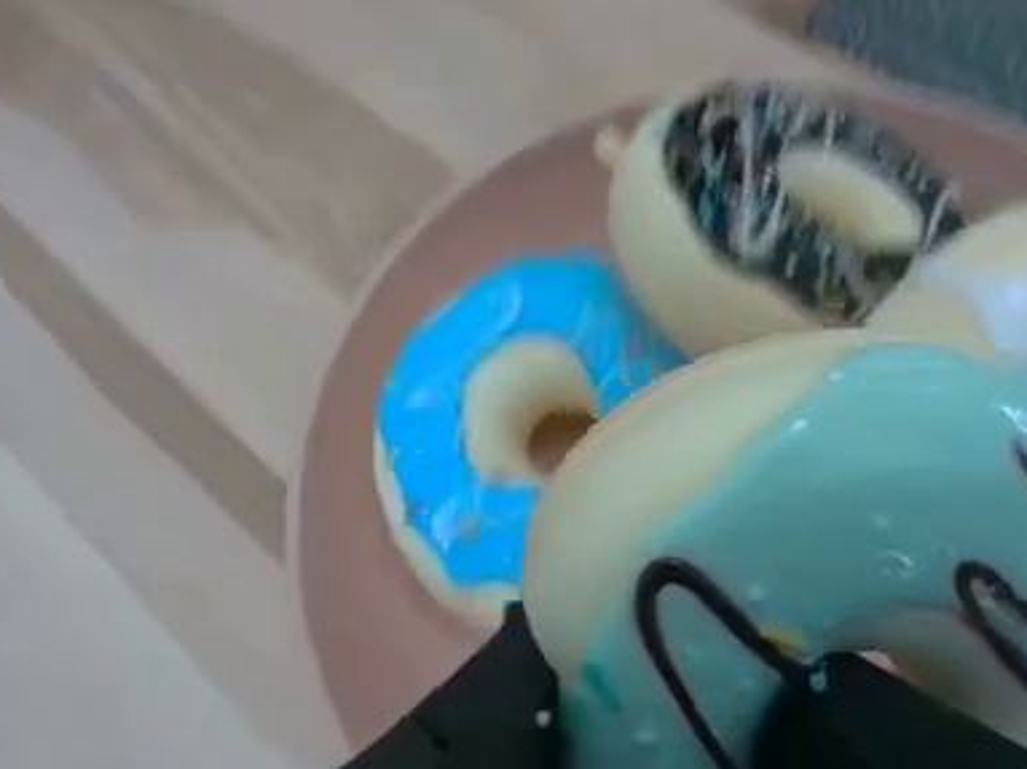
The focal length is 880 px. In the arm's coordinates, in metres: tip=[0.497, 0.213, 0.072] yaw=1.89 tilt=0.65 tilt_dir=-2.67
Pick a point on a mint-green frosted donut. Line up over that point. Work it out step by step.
Mint-green frosted donut: at (886, 537)
Going straight down, the gripper lands at: (653, 640)
Error right in the image ≈ 0.022 m
Error up in the image ≈ 0.005 m
Image right, in the arm's axes = (cos(yaw), sin(yaw)) = (cos(1.89), sin(1.89)) = (-0.314, 0.949)
Image up, in the arm's axes = (-sin(yaw), cos(yaw)) = (-0.949, -0.314)
Move = error right · image right + error up · image up = 0.022 · (-0.314, 0.949) + 0.005 · (-0.949, -0.314) = (-0.012, 0.019) m
Goal = tip + move = (0.497, 0.213) + (-0.012, 0.019) = (0.485, 0.232) m
Distance to move = √((-0.012)² + 0.019²) = 0.022 m
Lined up to begin with (within 0.02 m)? 0.022 ≥ 0.02, so no
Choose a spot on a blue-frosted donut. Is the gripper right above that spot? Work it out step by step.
Blue-frosted donut: at (486, 427)
Going straight down, the gripper lands at: (653, 640)
Error right in the image ≈ -0.032 m
Error up in the image ≈ 0.046 m
Image right, in the arm's axes = (cos(yaw), sin(yaw)) = (cos(1.89), sin(1.89)) = (-0.314, 0.949)
Image up, in the arm's axes = (-sin(yaw), cos(yaw)) = (-0.949, -0.314)
Move = error right · image right + error up · image up = -0.032 · (-0.314, 0.949) + 0.046 · (-0.949, -0.314) = (-0.034, -0.045) m
Goal = tip + move = (0.497, 0.213) + (-0.034, -0.045) = (0.463, 0.168) m
Distance to move = √((-0.034)² + (-0.045)²) = 0.056 m
Lined up (within 0.02 m)? 0.056 ≥ 0.02, so no
